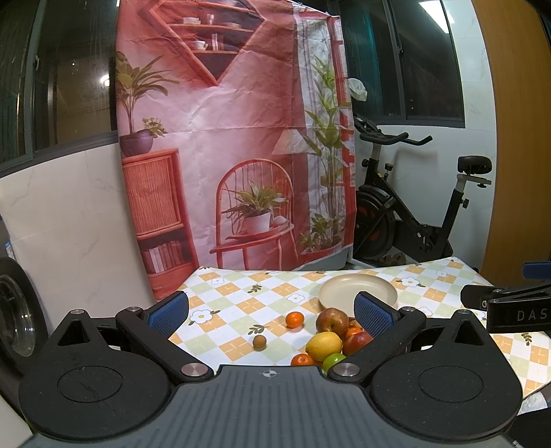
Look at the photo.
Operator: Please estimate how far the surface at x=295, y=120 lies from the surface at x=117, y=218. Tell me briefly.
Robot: 38.7 inches
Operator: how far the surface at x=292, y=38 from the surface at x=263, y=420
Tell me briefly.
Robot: About 56.5 inches, straight-line.
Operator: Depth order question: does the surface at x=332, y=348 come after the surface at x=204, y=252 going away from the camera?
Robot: Nope.
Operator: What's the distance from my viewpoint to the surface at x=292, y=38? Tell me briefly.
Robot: Roughly 40.5 inches.
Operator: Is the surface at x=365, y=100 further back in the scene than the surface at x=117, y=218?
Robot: Yep.
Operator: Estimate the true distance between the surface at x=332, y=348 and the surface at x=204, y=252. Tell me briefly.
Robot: Somewhere around 30.1 inches.
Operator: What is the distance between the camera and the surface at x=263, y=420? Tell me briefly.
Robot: About 1.7 inches.
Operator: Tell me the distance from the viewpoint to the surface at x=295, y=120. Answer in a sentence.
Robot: It's 46.3 inches away.
